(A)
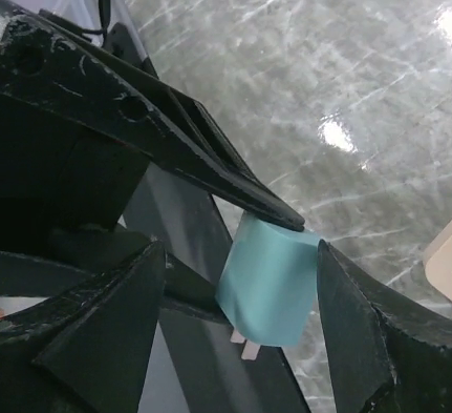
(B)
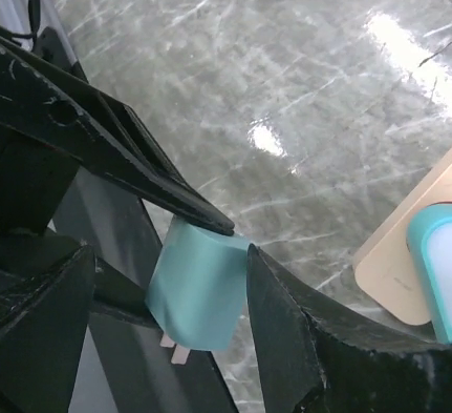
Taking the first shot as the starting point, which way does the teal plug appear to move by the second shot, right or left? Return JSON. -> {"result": "left"}
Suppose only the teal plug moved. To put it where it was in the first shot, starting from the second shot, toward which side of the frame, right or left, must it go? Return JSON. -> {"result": "right"}
